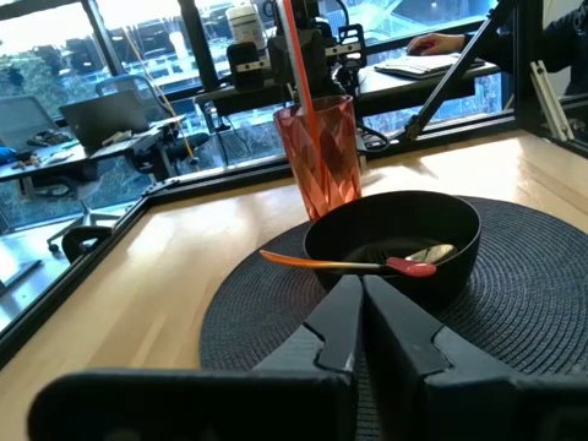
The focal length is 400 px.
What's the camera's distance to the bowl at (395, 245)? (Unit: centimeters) About 42.5cm
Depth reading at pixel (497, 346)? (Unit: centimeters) About 27.4cm
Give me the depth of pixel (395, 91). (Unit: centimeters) About 102.4cm
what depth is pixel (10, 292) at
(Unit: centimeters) About 277.6cm
